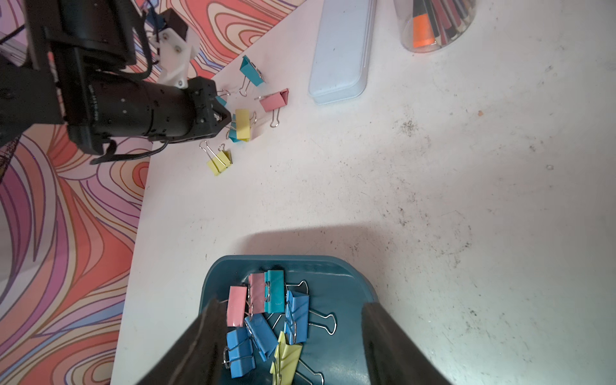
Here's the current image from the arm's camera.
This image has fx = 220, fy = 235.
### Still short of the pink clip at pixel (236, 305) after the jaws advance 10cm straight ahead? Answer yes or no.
yes

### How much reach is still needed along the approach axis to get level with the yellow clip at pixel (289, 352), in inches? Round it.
4in

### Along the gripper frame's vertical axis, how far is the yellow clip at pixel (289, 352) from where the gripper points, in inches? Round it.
down 8in

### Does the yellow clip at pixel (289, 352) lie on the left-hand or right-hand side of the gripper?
left

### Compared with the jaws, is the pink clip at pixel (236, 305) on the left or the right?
left

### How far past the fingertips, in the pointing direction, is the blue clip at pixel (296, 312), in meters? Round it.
0.12m

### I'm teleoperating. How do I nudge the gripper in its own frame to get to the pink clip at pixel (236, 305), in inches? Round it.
left 4in; down 8in; forward 6in

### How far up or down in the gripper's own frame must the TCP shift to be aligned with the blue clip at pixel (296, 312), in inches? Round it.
down 6in

